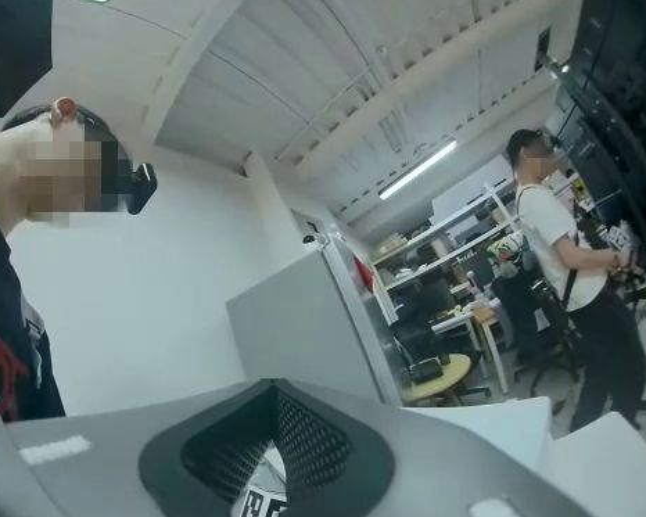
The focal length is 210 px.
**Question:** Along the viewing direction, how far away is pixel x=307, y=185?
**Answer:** Looks like 94.6 in.

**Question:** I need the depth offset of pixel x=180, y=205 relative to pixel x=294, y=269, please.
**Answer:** It's 11.9 in farther away.

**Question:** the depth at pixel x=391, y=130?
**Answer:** I'd estimate 98.3 in.

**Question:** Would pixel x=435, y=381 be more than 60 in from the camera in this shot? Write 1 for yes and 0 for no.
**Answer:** 0

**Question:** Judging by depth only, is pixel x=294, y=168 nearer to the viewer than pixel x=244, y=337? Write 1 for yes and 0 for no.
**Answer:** 0

